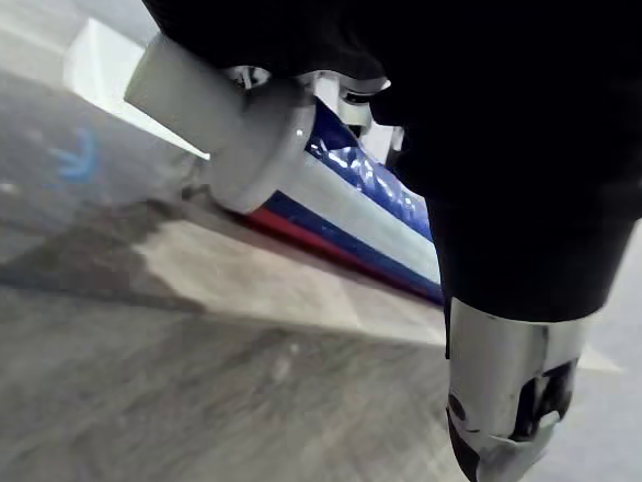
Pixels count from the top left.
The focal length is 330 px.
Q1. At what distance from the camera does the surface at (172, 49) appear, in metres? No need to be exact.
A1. 0.07 metres

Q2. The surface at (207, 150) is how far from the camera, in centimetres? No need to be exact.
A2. 8 centimetres

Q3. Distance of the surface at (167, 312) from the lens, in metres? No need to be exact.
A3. 0.06 metres

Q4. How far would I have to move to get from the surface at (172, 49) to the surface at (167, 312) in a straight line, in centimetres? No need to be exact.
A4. 5 centimetres

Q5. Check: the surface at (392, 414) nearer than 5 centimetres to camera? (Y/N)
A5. N

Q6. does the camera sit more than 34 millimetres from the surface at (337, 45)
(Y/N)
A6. Y

